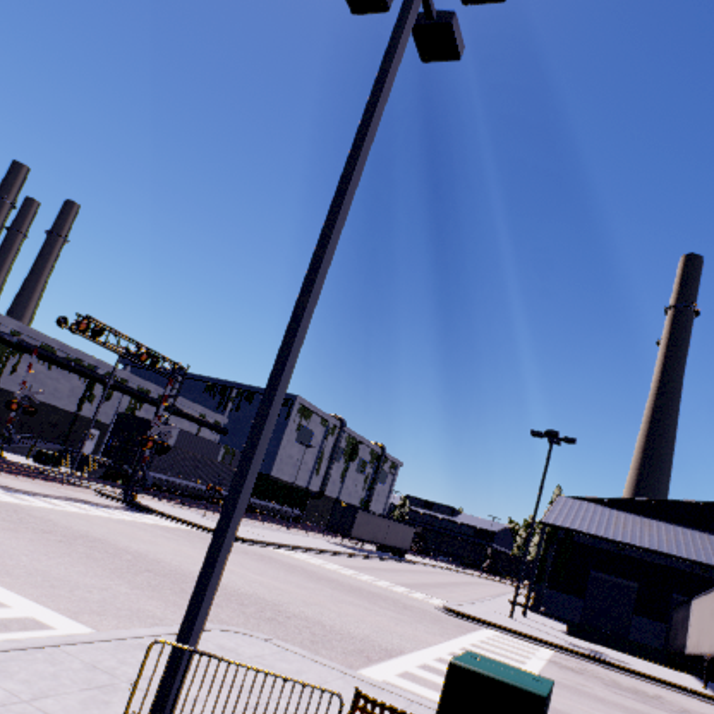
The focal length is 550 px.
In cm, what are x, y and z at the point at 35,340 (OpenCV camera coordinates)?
(-2879, -89, 5418)

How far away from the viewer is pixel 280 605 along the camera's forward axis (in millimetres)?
15040

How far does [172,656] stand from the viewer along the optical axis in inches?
223

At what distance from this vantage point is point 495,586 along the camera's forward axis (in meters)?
59.7

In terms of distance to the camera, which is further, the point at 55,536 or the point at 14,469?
the point at 14,469

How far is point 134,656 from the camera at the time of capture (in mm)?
7401

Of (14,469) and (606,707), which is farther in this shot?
(14,469)

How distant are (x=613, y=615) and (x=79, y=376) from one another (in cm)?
5273

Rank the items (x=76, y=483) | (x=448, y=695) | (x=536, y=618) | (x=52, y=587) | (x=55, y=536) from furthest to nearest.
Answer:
(x=76, y=483), (x=536, y=618), (x=55, y=536), (x=52, y=587), (x=448, y=695)

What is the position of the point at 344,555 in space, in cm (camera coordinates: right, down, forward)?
(-83, 1515, 4024)

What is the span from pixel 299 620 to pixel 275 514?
4640 centimetres

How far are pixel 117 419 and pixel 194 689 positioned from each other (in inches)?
2341

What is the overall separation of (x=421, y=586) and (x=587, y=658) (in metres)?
14.2

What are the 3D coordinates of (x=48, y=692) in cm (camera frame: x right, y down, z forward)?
(-317, 353, 574)

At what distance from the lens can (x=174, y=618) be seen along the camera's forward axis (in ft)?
35.5

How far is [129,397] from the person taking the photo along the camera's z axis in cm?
6286

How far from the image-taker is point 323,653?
11.1 meters

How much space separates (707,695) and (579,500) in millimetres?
17457

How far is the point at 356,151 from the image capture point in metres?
7.39

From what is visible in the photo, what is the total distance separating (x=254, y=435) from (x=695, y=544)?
31.8m

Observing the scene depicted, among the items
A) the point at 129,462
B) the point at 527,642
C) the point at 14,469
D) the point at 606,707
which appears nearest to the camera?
the point at 606,707

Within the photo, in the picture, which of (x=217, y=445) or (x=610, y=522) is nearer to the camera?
(x=610, y=522)

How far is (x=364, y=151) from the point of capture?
24.4ft
